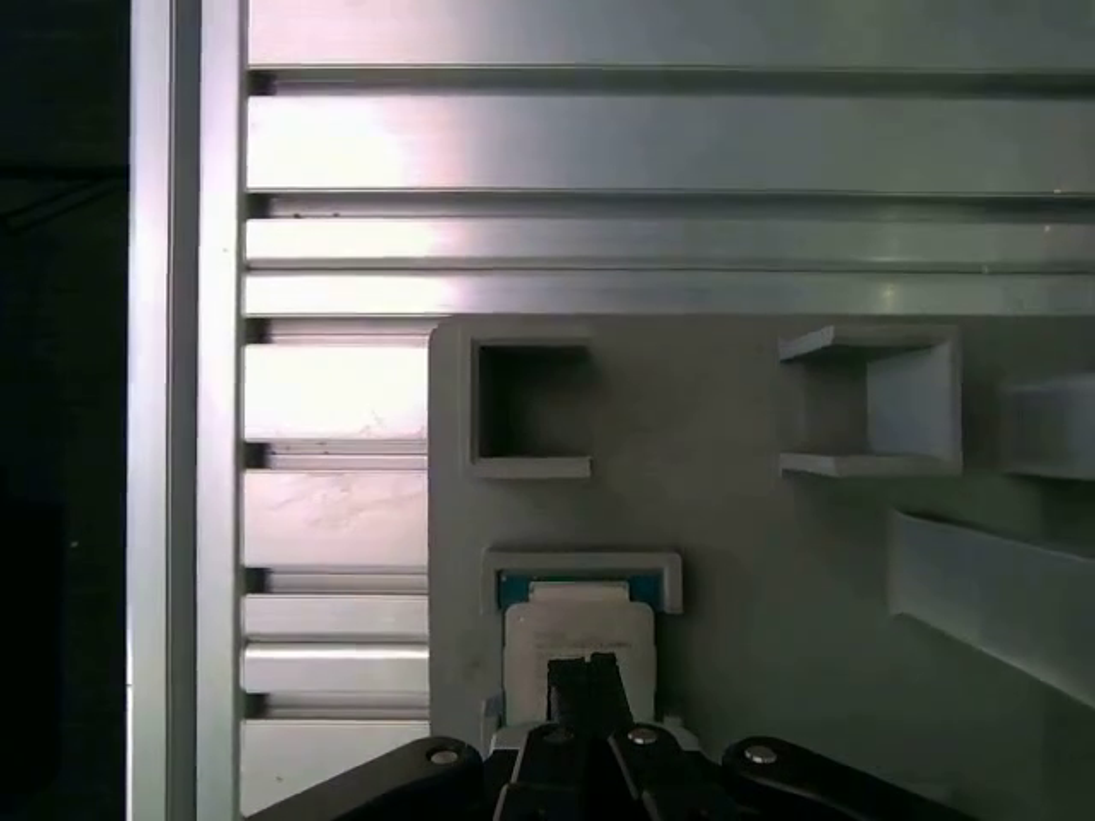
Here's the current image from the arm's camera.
[INFO] the grey parts holder @ (880, 385) breadth: 4.8 centimeters
